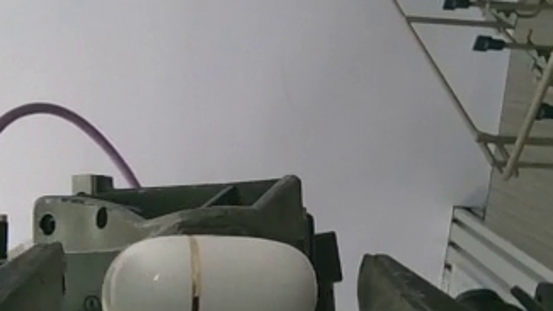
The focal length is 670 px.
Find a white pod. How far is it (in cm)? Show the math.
Pixel: (176, 291)
Edge pixels: (102, 291), (315, 291)
Apparent size = 315 - 102 = 213 px
Real size ~ 4.3 cm
Depth = focal length * real size / apparent size = 670 * 4.3 / 213 = 13.5 cm
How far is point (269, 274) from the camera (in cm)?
13.2
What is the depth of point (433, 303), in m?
0.108
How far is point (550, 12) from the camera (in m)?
0.577
